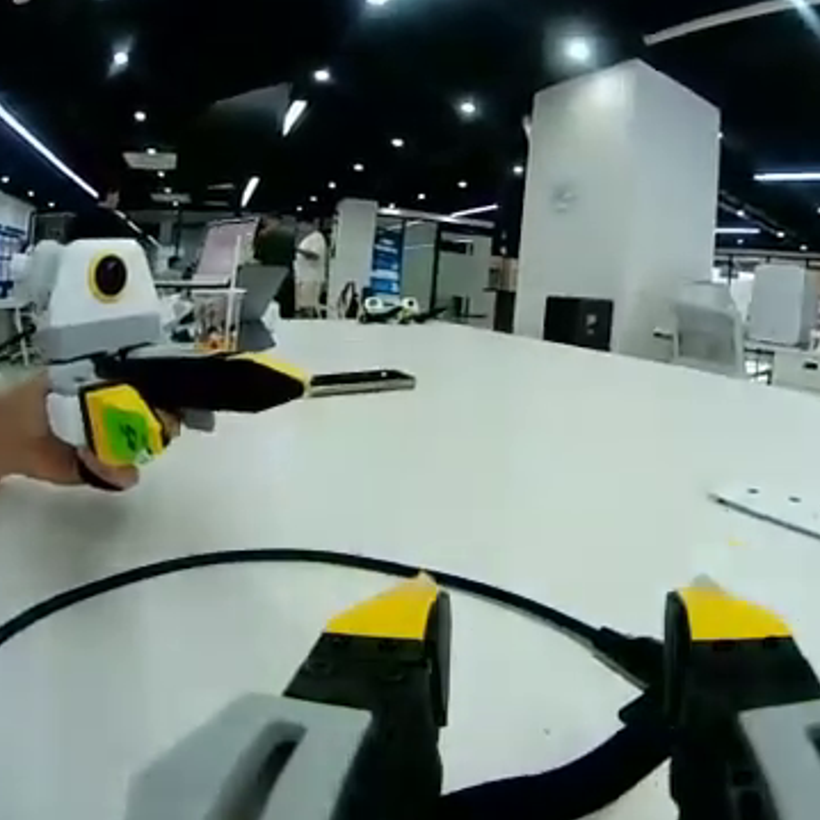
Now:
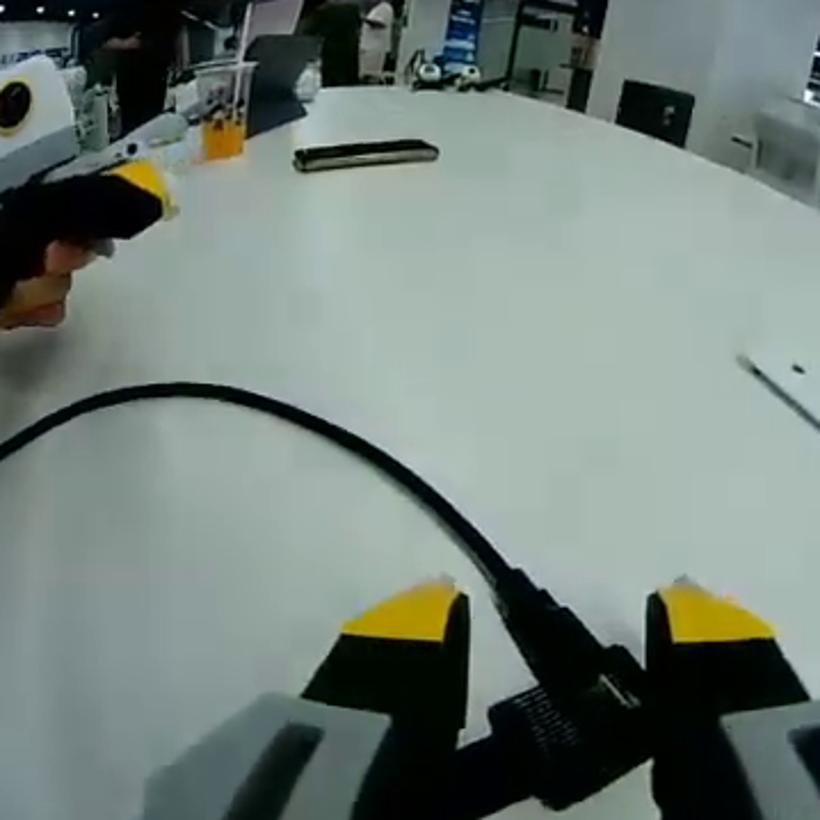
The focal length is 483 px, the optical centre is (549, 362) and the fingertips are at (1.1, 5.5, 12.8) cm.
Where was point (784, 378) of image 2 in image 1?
[744, 499]
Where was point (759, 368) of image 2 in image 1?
[723, 498]
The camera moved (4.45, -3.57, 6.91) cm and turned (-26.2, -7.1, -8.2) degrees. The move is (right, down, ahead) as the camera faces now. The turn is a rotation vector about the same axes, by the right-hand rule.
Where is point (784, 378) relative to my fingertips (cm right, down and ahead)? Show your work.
In image 1: (744, 499)
Lens distortion: too large to triangulate
Depth: about 24.6 cm
Right of the camera: about 13.1 cm
Down from the camera: about 0.8 cm
From the fingertips = (right, down, depth) - fingertips = (13.1, 0.8, 24.6) - (1.1, 5.5, 12.8) = (12.0, -4.7, 11.8) cm
Between the fingers? no
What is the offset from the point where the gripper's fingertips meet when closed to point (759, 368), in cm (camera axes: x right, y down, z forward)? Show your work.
In image 1: (723, 498)
Lens distortion: too large to triangulate
Depth: about 25.3 cm
Right of the camera: about 11.8 cm
Down from the camera: about 0.3 cm
From the fingertips = (right, down, depth) - fingertips = (11.8, 0.3, 25.3) - (1.1, 5.5, 12.8) = (10.7, -5.2, 12.5) cm
Between the fingers? no
